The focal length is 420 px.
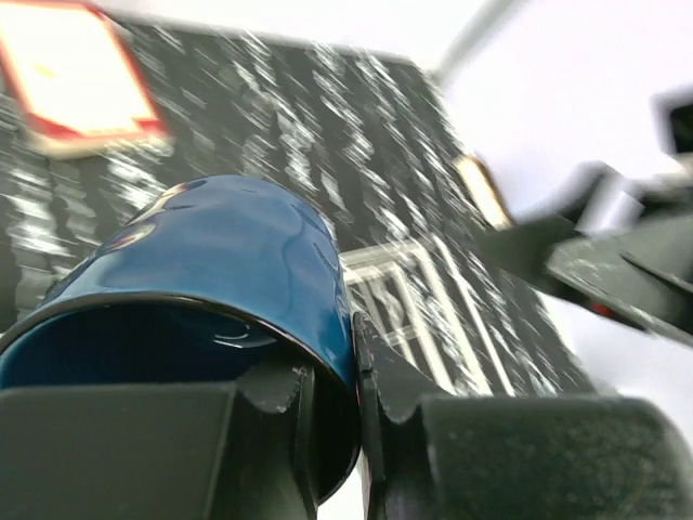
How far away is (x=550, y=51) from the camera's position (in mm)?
750

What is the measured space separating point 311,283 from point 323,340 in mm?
17

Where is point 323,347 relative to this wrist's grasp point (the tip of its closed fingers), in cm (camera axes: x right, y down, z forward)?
(-0.4, -0.1, -5.6)

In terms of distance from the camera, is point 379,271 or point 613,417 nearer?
point 613,417

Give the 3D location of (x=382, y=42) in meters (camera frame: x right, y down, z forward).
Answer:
(0.065, -0.418, 0.793)

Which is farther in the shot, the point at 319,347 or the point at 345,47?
the point at 345,47

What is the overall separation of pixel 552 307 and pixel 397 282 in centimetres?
35.2

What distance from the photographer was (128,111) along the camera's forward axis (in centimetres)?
47.6

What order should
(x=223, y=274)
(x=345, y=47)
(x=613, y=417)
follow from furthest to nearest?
(x=345, y=47) > (x=223, y=274) > (x=613, y=417)

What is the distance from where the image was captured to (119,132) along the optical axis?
18.14 inches

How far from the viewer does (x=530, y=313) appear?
72.5 cm

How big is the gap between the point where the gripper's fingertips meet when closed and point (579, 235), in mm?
224

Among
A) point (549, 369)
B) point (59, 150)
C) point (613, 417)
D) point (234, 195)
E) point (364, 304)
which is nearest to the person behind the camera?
point (613, 417)

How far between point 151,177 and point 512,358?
569mm

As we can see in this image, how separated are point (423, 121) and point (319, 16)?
260 mm

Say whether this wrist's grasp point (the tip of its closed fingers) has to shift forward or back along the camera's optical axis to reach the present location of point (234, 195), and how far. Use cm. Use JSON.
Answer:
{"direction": "back", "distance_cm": 2.5}

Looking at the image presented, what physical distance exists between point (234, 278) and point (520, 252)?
0.25 metres

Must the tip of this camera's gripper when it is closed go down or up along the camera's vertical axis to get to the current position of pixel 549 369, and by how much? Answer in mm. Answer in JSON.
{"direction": "down", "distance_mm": 155}

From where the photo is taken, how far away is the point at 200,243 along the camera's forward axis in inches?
3.78

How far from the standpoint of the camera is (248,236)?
0.10 meters

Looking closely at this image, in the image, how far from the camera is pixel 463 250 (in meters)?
0.70

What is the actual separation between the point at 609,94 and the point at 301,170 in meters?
0.53

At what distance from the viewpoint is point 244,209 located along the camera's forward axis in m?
0.12

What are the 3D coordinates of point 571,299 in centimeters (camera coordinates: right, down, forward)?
(15.5, 2.5, 29.2)

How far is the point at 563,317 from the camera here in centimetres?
77.2

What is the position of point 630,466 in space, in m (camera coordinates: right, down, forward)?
(0.021, 0.015, 0.031)

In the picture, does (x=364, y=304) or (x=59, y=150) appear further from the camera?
(x=364, y=304)
